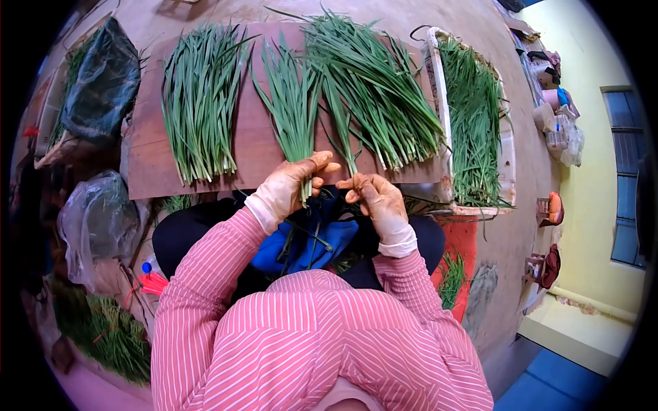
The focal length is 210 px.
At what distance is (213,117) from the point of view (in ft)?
1.007

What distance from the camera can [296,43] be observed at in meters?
0.375

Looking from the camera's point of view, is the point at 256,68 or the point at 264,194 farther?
the point at 256,68

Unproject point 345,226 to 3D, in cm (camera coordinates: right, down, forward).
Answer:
(3.7, 4.7, 56.0)

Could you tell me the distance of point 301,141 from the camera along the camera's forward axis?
0.344 m

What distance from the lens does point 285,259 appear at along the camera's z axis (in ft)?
1.759

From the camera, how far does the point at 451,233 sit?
99.6 cm

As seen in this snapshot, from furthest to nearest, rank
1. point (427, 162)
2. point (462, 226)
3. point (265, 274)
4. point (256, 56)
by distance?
1. point (462, 226)
2. point (265, 274)
3. point (427, 162)
4. point (256, 56)

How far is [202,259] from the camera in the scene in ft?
0.772

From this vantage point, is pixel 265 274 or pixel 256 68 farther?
pixel 265 274

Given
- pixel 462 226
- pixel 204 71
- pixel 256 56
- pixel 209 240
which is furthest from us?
pixel 462 226

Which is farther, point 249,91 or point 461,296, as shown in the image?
point 461,296

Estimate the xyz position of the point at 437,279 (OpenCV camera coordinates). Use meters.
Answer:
(0.549, 0.366, 0.947)

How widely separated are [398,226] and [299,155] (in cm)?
19.3

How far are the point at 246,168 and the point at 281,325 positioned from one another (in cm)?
28.6

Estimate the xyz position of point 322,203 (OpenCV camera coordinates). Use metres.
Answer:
(-0.028, -0.016, 0.662)

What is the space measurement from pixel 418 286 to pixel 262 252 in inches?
15.47

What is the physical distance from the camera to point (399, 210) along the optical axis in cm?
30.1

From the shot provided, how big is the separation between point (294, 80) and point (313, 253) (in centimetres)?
39.3

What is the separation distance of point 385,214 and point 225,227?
0.757 ft

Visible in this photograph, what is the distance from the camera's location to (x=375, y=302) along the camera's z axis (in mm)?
313

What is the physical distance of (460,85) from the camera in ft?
1.797

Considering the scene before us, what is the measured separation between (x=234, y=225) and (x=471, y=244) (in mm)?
1249
